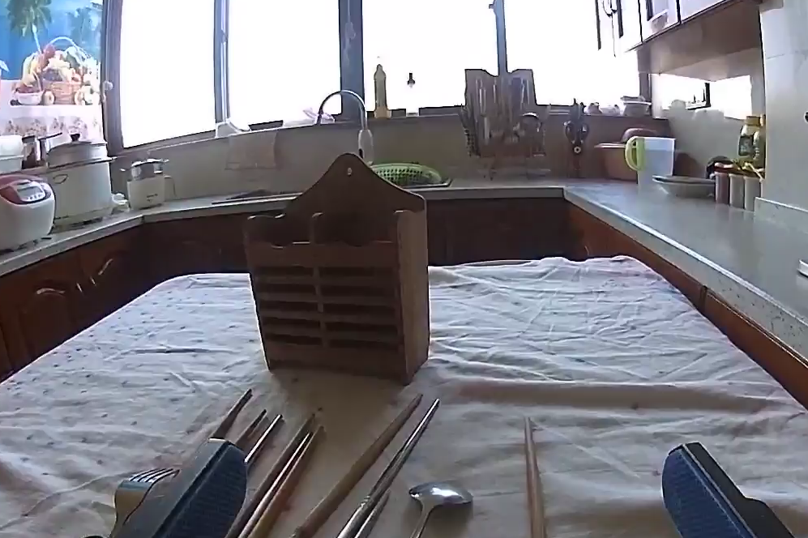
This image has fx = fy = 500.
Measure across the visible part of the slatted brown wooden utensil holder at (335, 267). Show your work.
True size ~ 18.6 cm
Edge pixels: (334, 161), (338, 370)
Size in the image = sqrt((338 - 334)**2 + (370 - 161)**2) = 209 px
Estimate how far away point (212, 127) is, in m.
2.087
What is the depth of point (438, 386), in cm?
39.0
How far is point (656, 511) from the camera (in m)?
0.231
